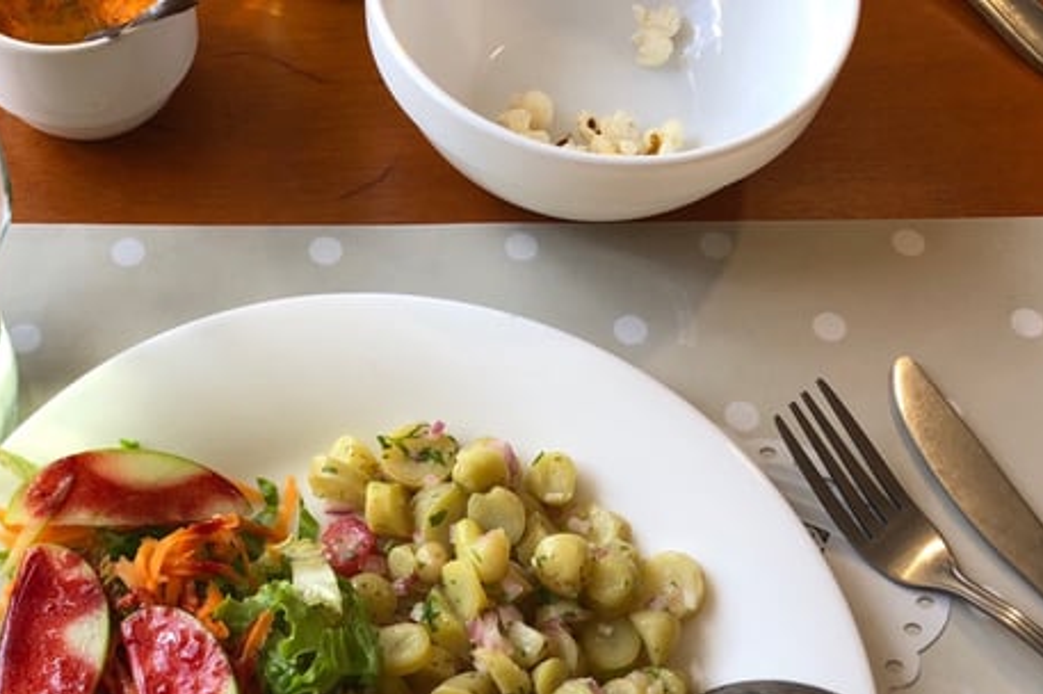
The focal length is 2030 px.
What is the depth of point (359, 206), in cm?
63.4
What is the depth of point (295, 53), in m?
0.66
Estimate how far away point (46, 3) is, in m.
0.61
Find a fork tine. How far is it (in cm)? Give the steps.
Pixel: (818, 478)
Edge pixels: (779, 416), (856, 542)
Span in pixels = sqrt((856 - 779)**2 + (542 - 416)**2) = 148 px
Physical span ~ 4.2 cm
Depth = focal length * physical span / span in pixels = 2030 * 4.2 / 148 = 57.6 cm
